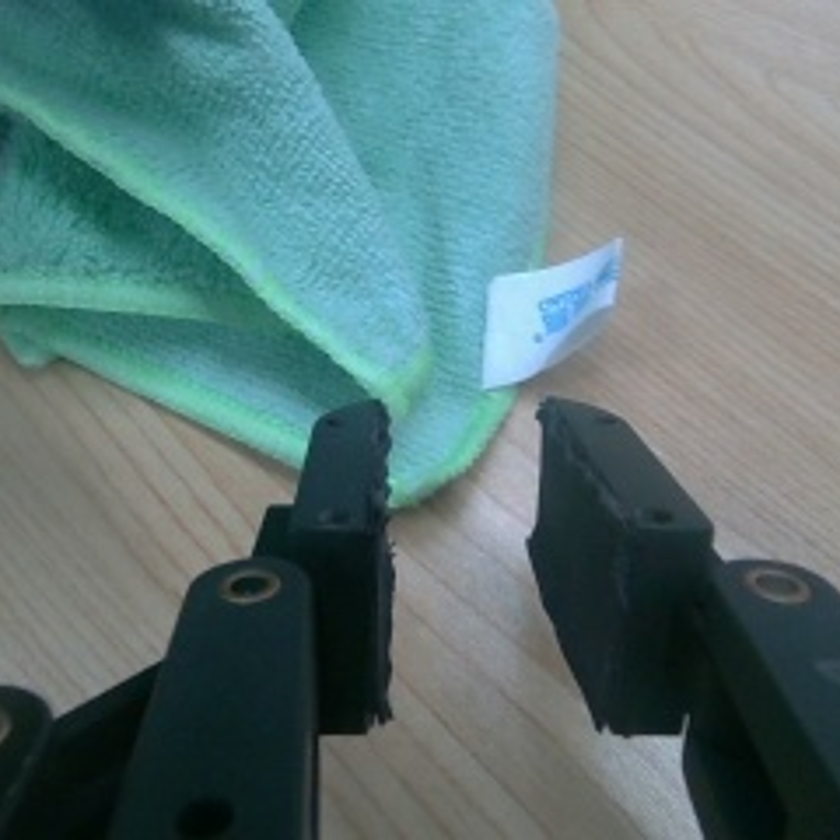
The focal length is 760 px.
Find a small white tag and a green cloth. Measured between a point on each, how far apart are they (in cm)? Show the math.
Small white tag: pixel (551, 306), depth ~ 14.5 cm
Green cloth: pixel (246, 222), depth ~ 13.5 cm
Offset across the image ~ 5.8 cm
Depth offset = 14.5 - 13.5 = 1.0 cm
Total distance = sqrt(offset across the image**2 + depth offset**2) = sqrt(5.8**2 + 1.0**2) = 5.9 cm
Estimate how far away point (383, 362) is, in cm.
12.4
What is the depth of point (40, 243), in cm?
14.4
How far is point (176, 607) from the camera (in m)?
0.140
